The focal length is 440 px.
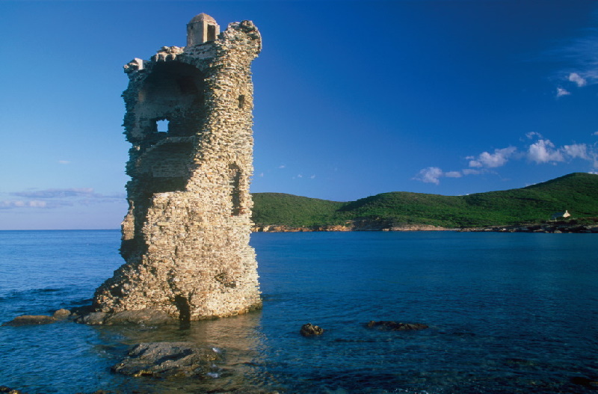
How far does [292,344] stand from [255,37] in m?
11.9

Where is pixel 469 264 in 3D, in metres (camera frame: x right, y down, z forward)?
(15.19, 5.98, 38.78)

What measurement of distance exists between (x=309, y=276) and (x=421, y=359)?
780 inches

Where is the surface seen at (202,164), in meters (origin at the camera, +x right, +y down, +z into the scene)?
(-3.56, -1.22, 16.14)

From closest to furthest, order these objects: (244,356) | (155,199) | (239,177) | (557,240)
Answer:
(244,356)
(155,199)
(239,177)
(557,240)

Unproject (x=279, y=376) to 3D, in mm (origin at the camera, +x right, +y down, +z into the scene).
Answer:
(-477, 4317, 10492)

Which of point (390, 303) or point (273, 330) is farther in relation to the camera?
point (390, 303)

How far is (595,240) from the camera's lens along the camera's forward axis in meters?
69.4

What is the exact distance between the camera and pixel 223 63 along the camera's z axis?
1689cm

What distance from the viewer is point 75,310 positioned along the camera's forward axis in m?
17.0

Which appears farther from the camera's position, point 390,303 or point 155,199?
point 390,303

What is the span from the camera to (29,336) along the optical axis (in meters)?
13.9

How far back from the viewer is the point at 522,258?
142 ft

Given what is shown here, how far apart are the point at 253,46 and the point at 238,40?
0.81 meters

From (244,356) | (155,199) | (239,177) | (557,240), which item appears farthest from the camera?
(557,240)

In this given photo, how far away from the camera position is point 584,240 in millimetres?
70000

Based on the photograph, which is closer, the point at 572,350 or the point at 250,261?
the point at 572,350

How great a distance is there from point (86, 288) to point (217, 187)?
552 inches

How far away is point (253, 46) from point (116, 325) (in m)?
11.7

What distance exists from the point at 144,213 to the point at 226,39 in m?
8.12

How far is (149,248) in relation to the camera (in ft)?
48.0

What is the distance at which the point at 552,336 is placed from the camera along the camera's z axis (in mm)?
14039

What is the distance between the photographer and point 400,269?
3603cm
